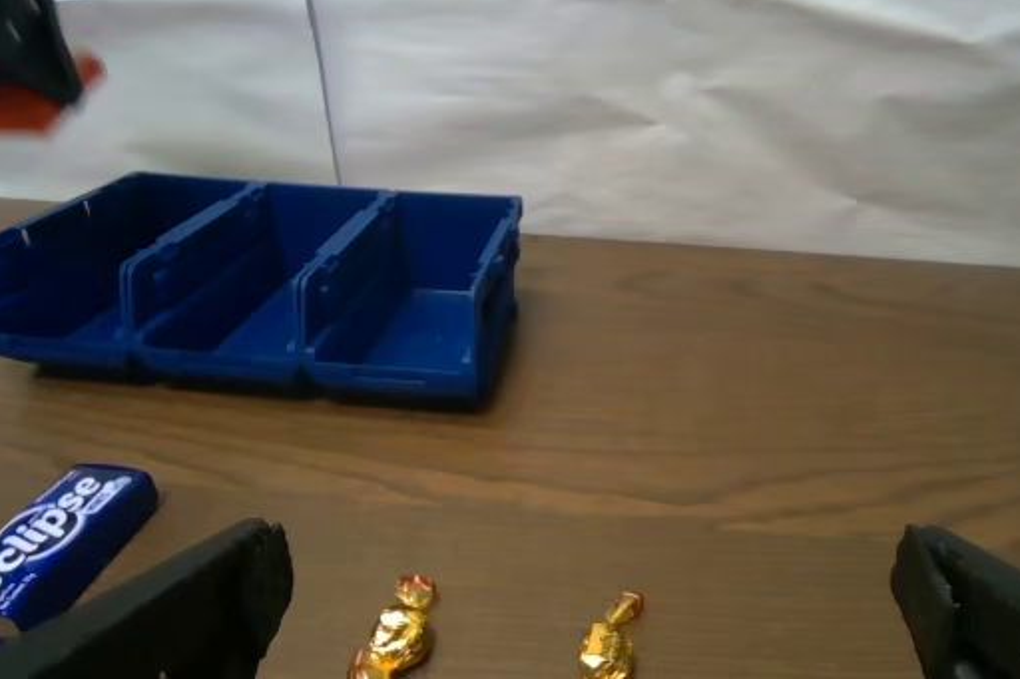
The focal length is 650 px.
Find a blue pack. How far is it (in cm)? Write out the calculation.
Pixel: (46, 556)
Edge pixels: (17, 517), (84, 587)
Apparent span = sqrt((84 - 17)^2 + (587 - 517)^2) = 97 px
Physical span: about 4.2 cm
Distance from the camera = focal length * physical span / apparent span = 650 * 4.2 / 97 = 28.1 cm
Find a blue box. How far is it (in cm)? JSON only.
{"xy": [184, 277], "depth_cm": 39.3}
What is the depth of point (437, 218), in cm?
48.2
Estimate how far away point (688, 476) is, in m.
0.350
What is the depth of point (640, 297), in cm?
52.1
